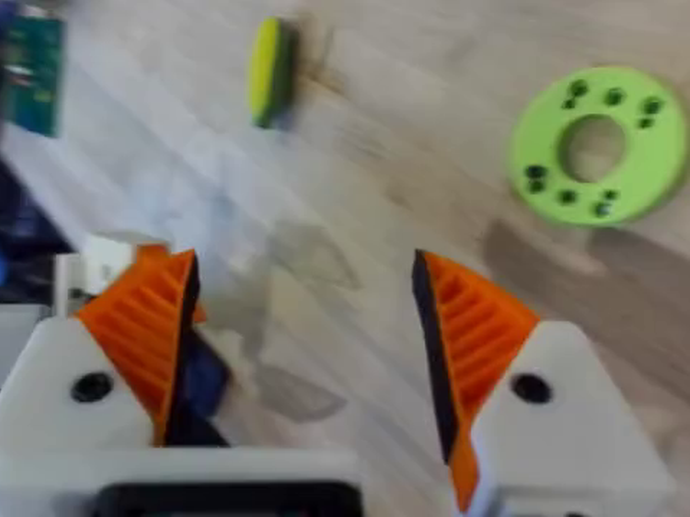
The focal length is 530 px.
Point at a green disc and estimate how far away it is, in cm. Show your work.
Location: (612, 92)
Endpoints: (599, 68), (599, 225)
Span in pixels = 225 − 68 = 157 px
Actual span ≈ 8.6 cm
Depth = focal length × actual span ÷ span in pixels = 530 × 8.6 ÷ 157 = 29.0 cm
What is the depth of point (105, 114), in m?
0.654
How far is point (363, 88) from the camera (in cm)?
40.9
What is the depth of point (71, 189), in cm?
72.1
